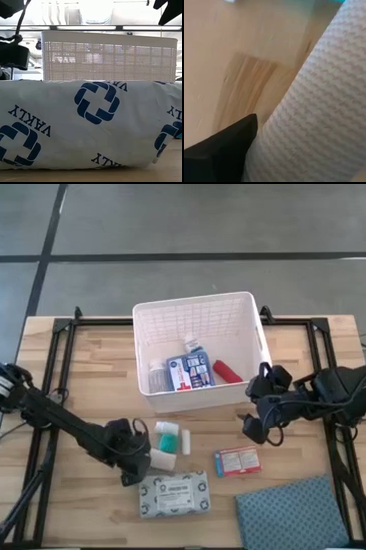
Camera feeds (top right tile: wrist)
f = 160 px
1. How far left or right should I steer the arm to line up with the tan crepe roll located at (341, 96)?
Right by 0.010 metres
